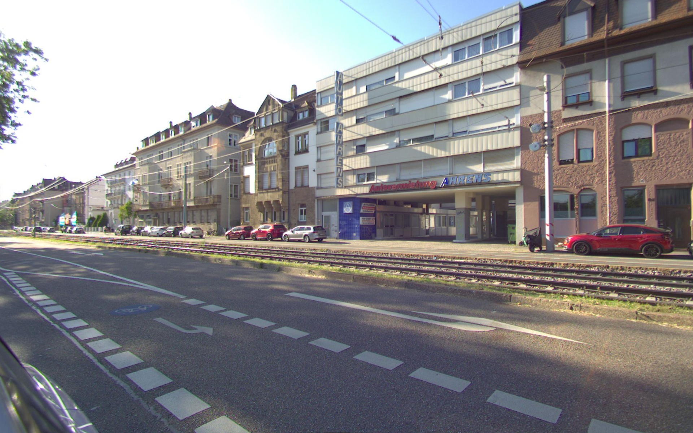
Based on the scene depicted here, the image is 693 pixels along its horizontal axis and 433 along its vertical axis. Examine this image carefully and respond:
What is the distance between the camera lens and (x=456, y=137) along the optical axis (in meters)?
27.0

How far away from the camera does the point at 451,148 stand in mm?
27264

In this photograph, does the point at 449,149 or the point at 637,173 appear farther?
the point at 449,149

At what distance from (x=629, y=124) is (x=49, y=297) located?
26589mm

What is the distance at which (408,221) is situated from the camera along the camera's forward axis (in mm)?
39957

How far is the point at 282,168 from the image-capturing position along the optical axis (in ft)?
130

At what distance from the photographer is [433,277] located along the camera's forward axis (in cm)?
1086

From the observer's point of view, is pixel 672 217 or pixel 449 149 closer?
pixel 672 217

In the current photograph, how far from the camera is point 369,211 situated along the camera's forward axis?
34.3 meters

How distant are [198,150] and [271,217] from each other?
20191 mm

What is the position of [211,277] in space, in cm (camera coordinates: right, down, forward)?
(-337, 157, 938)

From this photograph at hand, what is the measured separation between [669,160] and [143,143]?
252 ft

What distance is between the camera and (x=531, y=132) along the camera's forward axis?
20487 millimetres

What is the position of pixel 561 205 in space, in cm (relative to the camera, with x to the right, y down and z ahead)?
(1773, -79, 2901)

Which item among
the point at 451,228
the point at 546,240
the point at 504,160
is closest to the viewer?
the point at 546,240

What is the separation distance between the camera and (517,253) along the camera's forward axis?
1900 cm

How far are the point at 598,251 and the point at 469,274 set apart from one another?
36.7ft

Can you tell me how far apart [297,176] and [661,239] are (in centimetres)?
3064

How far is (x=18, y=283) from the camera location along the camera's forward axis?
29.1 ft

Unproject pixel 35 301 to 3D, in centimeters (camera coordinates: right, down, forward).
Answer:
(-570, 157, 673)

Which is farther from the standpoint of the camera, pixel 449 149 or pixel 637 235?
pixel 449 149

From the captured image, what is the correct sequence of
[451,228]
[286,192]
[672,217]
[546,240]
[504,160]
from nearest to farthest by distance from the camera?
[672,217] < [546,240] < [504,160] < [286,192] < [451,228]

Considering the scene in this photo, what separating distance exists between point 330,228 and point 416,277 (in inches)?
1036
